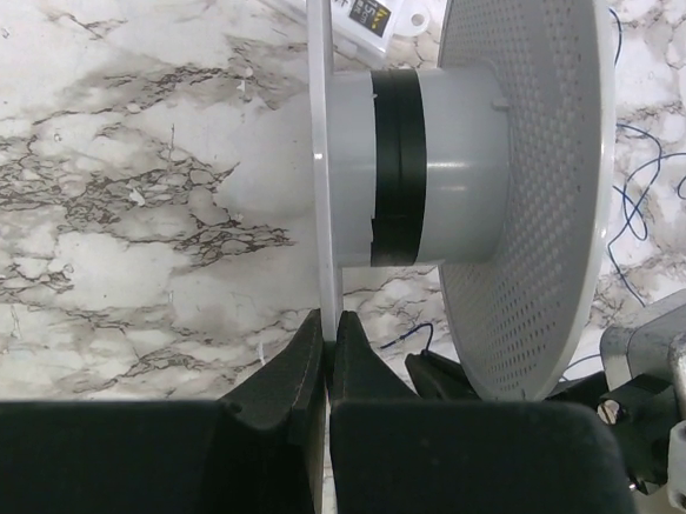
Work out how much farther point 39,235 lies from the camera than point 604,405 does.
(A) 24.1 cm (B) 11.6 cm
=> B
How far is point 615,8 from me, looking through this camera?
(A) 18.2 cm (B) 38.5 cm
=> B
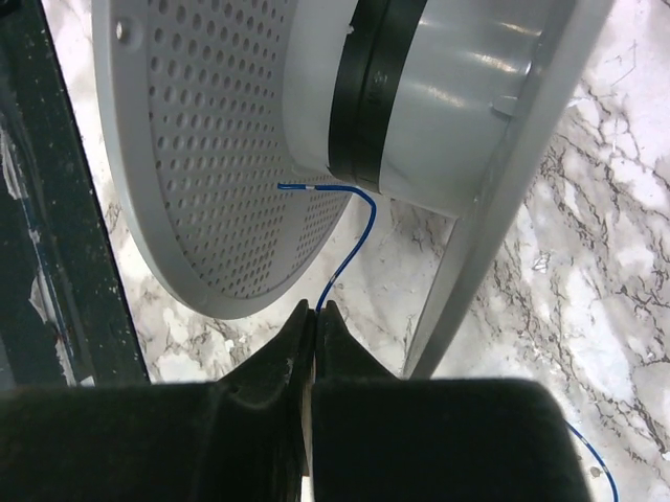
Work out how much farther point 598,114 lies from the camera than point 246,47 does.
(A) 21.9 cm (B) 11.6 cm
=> B
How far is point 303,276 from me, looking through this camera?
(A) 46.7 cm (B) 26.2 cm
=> B
